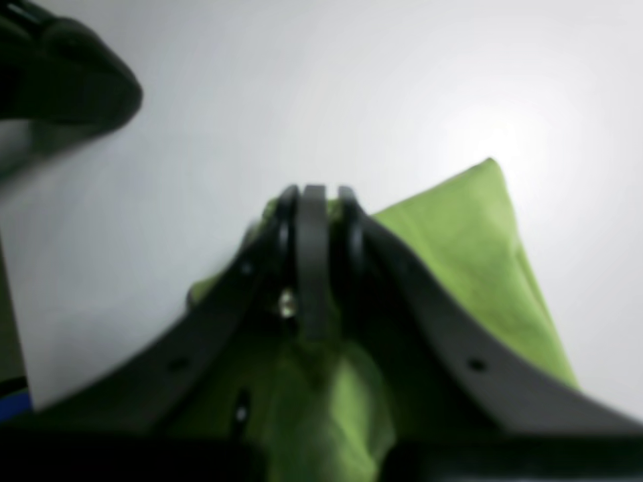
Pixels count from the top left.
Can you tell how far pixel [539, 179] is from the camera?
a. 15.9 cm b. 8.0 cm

a

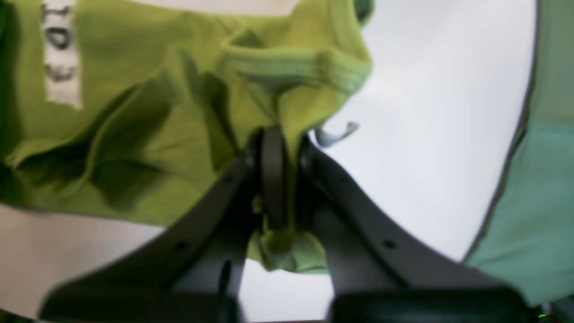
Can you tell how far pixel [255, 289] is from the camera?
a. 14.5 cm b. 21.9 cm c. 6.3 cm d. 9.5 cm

b

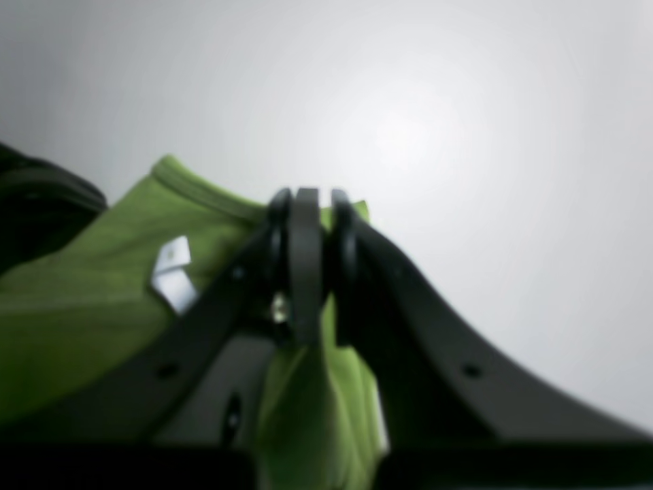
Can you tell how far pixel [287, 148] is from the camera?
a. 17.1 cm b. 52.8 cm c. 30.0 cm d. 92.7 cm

a

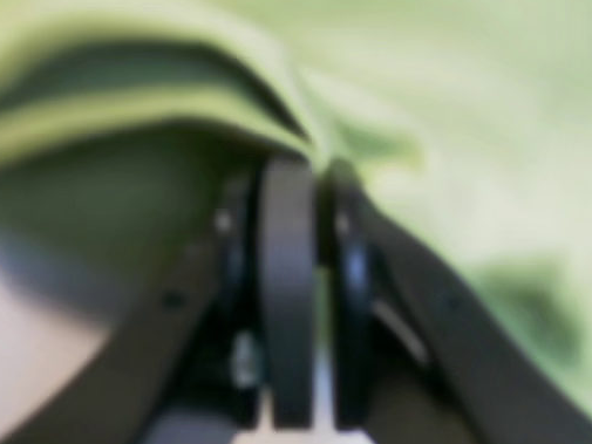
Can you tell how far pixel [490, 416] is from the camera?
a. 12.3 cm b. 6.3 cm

b

